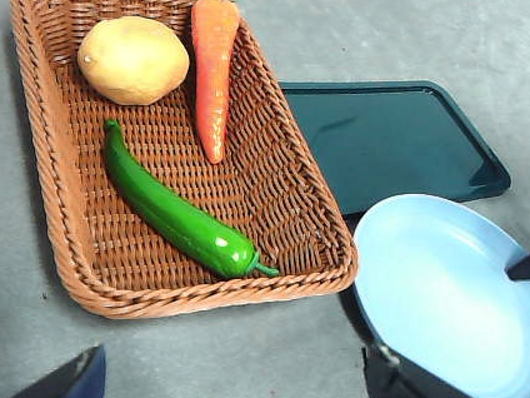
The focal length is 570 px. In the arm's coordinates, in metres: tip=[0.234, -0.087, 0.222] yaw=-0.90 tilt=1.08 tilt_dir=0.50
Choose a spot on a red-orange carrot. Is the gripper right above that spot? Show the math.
Red-orange carrot: at (213, 65)
Where the gripper would land: below the image
Offset right in the image ≈ 0.022 m
Offset up in the image ≈ 0.332 m
Image right, in the arm's axes = (cos(yaw), sin(yaw)) = (cos(-0.90), sin(-0.90)) = (0.622, -0.783)
Image up, in the arm's axes = (-sin(yaw), cos(yaw)) = (0.783, 0.622)
Move = offset right × image right + offset up × image up = 0.022 × (0.622, -0.783) + 0.332 × (0.783, 0.622) = (0.274, 0.189) m
Goal = tip + move = (0.234, -0.087) + (0.274, 0.189) = (0.508, 0.102) m
Distance to move = √(0.274² + 0.189²) = 0.333 m
Lined up (within 0.02 m)? 0.333 ≥ 0.02, so no
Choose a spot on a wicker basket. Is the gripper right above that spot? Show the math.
Wicker basket: at (66, 215)
Where the gripper would land: below the image
Offset right in the image ≈ -0.057 m
Offset up in the image ≈ 0.159 m
Image right, in the arm's axes = (cos(yaw), sin(yaw)) = (cos(-0.90), sin(-0.90)) = (0.622, -0.783)
Image up, in the arm's axes = (-sin(yaw), cos(yaw)) = (0.783, 0.622)
Move = offset right × image right + offset up × image up = -0.057 × (0.622, -0.783) + 0.159 × (0.783, 0.622) = (0.089, 0.144) m
Goal = tip + move = (0.234, -0.087) + (0.089, 0.144) = (0.323, 0.057) m
Distance to move = √(0.089² + 0.144²) = 0.169 m
Lined up (within 0.02 m)? 0.169 ≥ 0.02, so no
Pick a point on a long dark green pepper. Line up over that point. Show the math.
Long dark green pepper: at (179, 215)
Where the gripper would land: below the image
Offset right in the image ≈ 0.010 m
Offset up in the image ≈ 0.189 m
Image right, in the arm's axes = (cos(yaw), sin(yaw)) = (cos(-0.90), sin(-0.90)) = (0.622, -0.783)
Image up, in the arm's axes = (-sin(yaw), cos(yaw)) = (0.783, 0.622)
Move = offset right × image right + offset up × image up = 0.010 × (0.622, -0.783) + 0.189 × (0.783, 0.622) = (0.154, 0.110) m
Goal = tip + move = (0.234, -0.087) + (0.154, 0.110) = (0.388, 0.023) m
Distance to move = √(0.154² + 0.110²) = 0.189 m
Lined up already (within 0.02 m)? 0.189 ≥ 0.02, so no
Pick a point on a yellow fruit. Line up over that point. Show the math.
Yellow fruit: at (133, 58)
Where the gripper would land: below the image
Offset right in the image ≈ -0.039 m
Offset up in the image ≈ 0.300 m
Image right, in the arm's axes = (cos(yaw), sin(yaw)) = (cos(-0.90), sin(-0.90)) = (0.622, -0.783)
Image up, in the arm's axes = (-sin(yaw), cos(yaw)) = (0.783, 0.622)
Move = offset right × image right + offset up × image up = -0.039 × (0.622, -0.783) + 0.300 × (0.783, 0.622) = (0.211, 0.217) m
Goal = tip + move = (0.234, -0.087) + (0.211, 0.217) = (0.445, 0.130) m
Distance to move = √(0.211² + 0.217²) = 0.303 m
Lined up already (within 0.02 m)? 0.303 ≥ 0.02, so no
